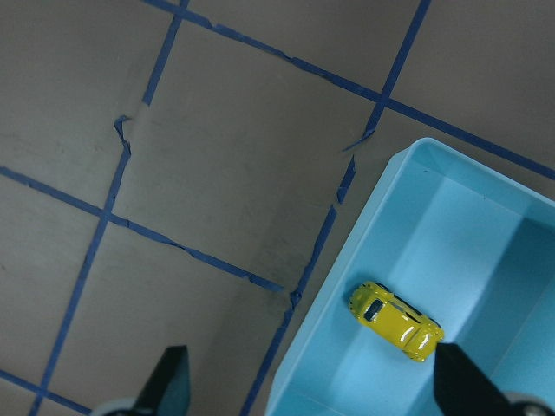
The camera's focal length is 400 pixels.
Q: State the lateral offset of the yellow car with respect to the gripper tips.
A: About 3.6 inches right.
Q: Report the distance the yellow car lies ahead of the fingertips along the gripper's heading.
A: That'd be 9.9 inches.
